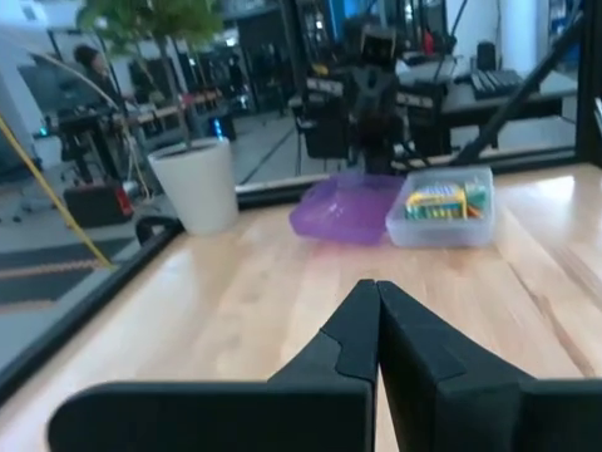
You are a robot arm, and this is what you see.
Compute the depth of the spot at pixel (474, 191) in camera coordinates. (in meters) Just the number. 0.575
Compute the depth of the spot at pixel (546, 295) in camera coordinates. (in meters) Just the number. 0.362
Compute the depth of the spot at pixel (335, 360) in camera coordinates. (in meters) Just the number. 0.064
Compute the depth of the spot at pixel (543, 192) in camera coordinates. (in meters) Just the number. 0.579
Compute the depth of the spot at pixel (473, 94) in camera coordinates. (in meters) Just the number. 1.120
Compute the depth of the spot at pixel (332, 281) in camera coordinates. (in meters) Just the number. 0.476
